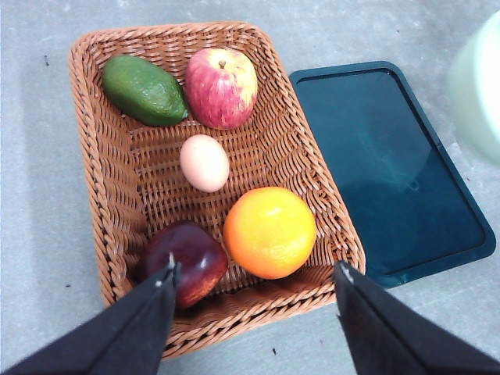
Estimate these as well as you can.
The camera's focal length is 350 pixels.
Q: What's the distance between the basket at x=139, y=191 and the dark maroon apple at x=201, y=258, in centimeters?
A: approx. 11.6 centimeters
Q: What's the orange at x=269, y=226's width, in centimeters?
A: approx. 7.4 centimeters
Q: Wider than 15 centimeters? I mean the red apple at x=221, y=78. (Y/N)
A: N
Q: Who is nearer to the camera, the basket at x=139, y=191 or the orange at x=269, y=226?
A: the orange
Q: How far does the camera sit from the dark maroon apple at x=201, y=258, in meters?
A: approx. 0.260 meters
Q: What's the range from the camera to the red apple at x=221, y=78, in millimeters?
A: approx. 320 millimeters
